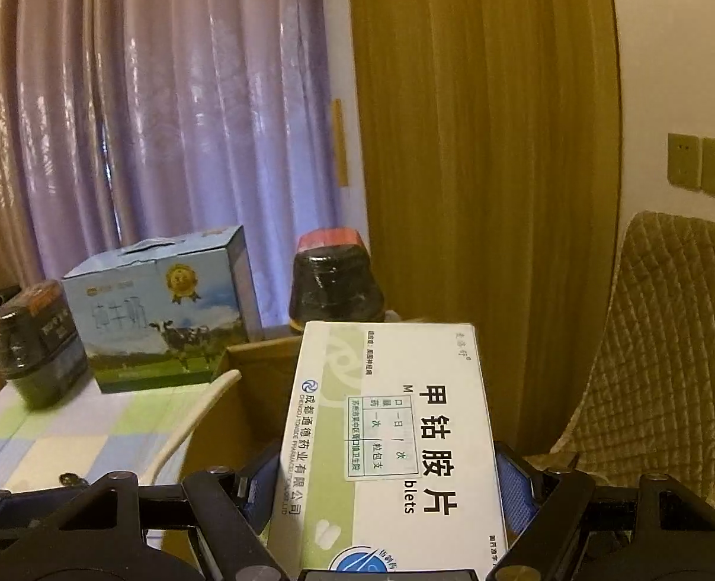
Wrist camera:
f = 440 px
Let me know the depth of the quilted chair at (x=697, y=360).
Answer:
Roughly 502 mm from the viewpoint.
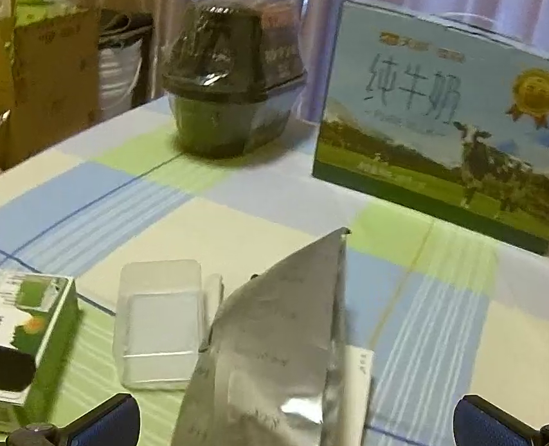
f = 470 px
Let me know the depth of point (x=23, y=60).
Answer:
Roughly 987 mm from the viewpoint.
